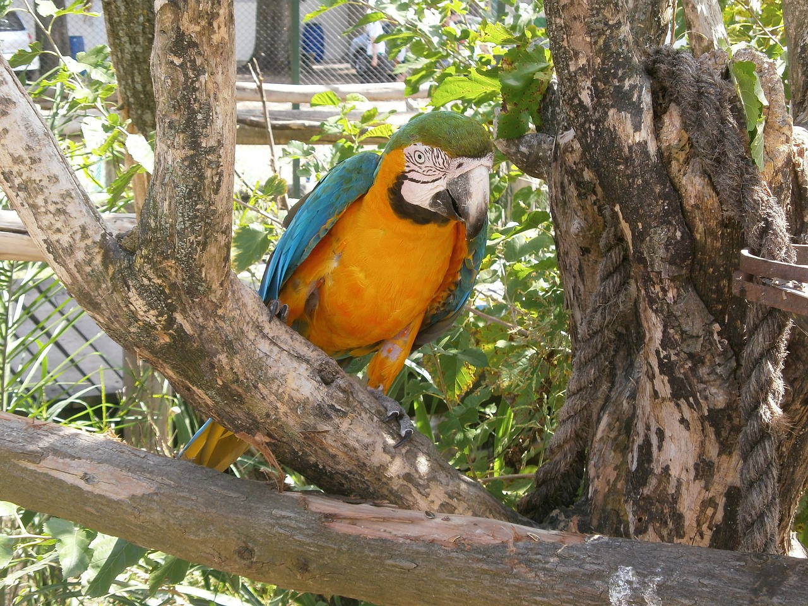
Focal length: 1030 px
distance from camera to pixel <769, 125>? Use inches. 35.7in
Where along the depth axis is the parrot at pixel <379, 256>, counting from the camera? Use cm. 114.1cm
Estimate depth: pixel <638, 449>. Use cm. 100.2cm
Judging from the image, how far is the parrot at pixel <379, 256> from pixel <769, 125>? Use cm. 43.3cm
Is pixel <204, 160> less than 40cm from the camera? No
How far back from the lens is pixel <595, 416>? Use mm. 1074mm
